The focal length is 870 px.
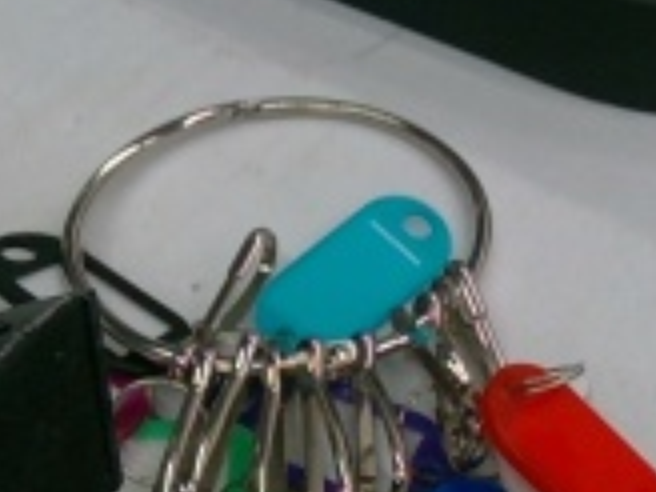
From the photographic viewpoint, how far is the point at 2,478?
7.6 centimetres

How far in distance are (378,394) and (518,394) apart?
27 mm

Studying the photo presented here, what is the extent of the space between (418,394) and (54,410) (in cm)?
8.1

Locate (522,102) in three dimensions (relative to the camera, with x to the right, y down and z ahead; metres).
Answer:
(0.050, -0.037, 0.219)

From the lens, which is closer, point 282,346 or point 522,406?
point 522,406

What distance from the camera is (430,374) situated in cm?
15.5

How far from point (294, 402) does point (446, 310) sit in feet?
0.111

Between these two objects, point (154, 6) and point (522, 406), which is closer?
point (522, 406)

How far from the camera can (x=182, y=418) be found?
153 mm

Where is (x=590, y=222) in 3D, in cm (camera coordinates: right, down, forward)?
(5.9, -0.5, 19.0)

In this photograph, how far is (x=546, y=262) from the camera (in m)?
0.184

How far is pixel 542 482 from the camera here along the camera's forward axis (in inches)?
5.16

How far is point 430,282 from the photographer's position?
172 millimetres

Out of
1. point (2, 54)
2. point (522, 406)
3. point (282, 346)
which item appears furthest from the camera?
point (2, 54)

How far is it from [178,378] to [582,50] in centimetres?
12.6

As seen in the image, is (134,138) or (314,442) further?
(134,138)

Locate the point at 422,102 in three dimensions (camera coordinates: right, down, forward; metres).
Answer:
(0.024, -0.036, 0.221)

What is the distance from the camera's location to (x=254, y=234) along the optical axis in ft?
0.583

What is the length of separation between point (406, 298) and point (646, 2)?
92 mm

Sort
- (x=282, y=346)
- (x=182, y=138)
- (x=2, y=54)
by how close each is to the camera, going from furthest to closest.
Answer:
(x=2, y=54)
(x=182, y=138)
(x=282, y=346)

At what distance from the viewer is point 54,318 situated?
0.087 meters

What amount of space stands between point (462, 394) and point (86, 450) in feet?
0.222

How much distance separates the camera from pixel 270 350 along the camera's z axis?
160 mm
